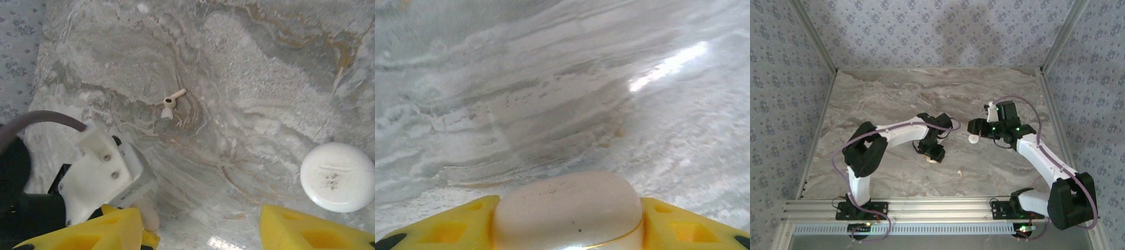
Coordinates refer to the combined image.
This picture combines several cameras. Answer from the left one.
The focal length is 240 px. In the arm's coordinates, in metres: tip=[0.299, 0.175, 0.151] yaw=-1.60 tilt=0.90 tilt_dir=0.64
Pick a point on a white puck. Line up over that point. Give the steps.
White puck: at (339, 176)
Going straight down, the gripper lands at: (302, 195)
Gap right in the image ≈ 0.033 m
Gap up in the image ≈ 0.015 m
Image right, in the arm's axes = (cos(yaw), sin(yaw)) = (cos(-1.60), sin(-1.60)) = (-0.029, -1.000)
Image up, in the arm's axes = (-sin(yaw), cos(yaw)) = (1.000, -0.029)
Move = gap right × image right + gap up × image up = 0.033 × (-0.029, -1.000) + 0.015 × (1.000, -0.029) = (0.014, -0.033) m
New position = tip + move = (0.299, 0.175) + (0.014, -0.033) = (0.313, 0.142) m
Distance to move = √(0.014² + (-0.033)²) = 0.036 m
Lined up already (within 0.02 m)? 0.036 ≥ 0.02, so no
